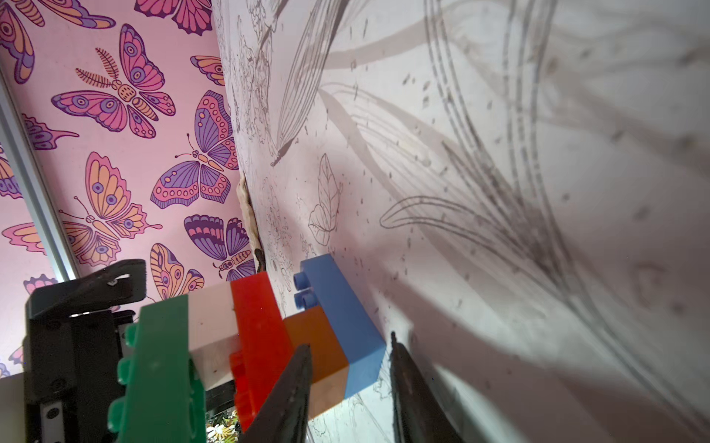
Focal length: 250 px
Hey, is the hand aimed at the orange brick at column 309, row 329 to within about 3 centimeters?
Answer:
yes
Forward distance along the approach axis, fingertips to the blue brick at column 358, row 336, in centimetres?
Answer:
~1.6 centimeters
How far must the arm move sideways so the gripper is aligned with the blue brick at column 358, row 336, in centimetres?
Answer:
right: 0.4 centimeters
